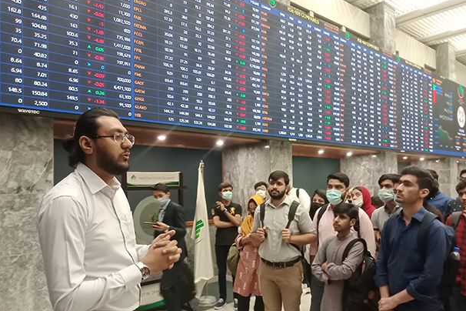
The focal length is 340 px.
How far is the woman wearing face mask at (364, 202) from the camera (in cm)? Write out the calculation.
Edges: (352, 188), (375, 209)
True span ≈ 36.2 cm
Apparent span = √((375 − 352)² + (209 − 188)²) = 31 px
Depth = focal length × true span ÷ apparent span = 340 × 36.2 ÷ 31 = 397.0 cm
